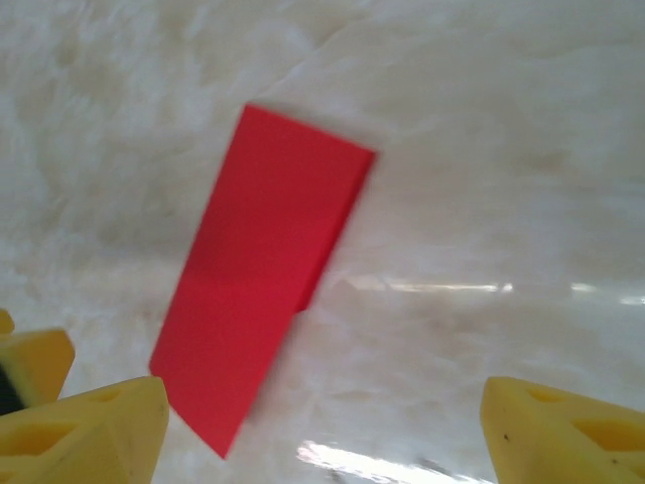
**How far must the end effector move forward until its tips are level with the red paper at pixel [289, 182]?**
6.2 inches

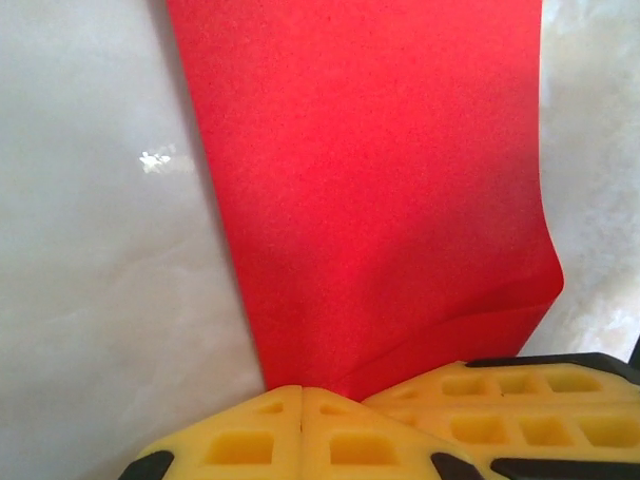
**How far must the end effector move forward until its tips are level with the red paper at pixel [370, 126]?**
0.7 inches

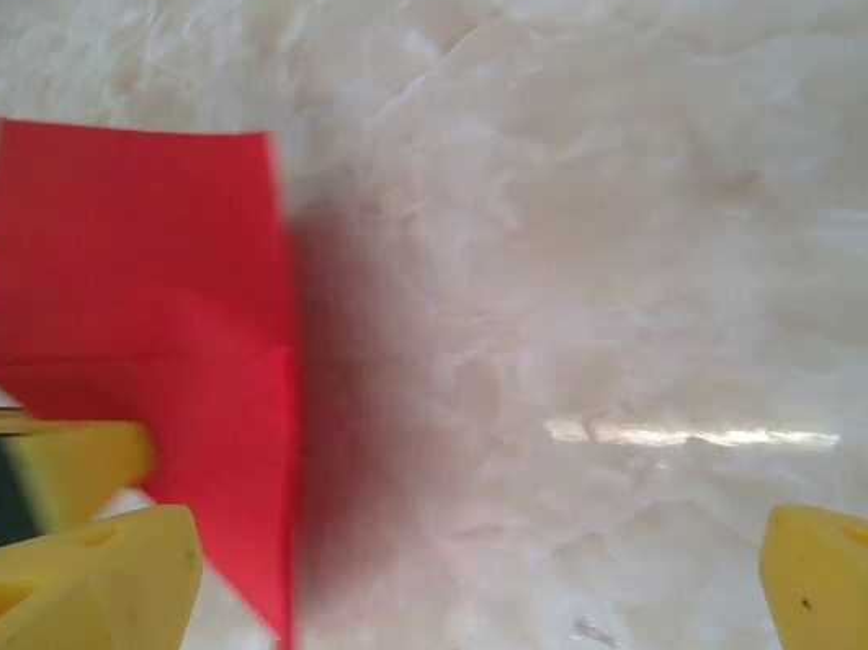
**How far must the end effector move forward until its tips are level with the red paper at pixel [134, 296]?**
4.8 inches

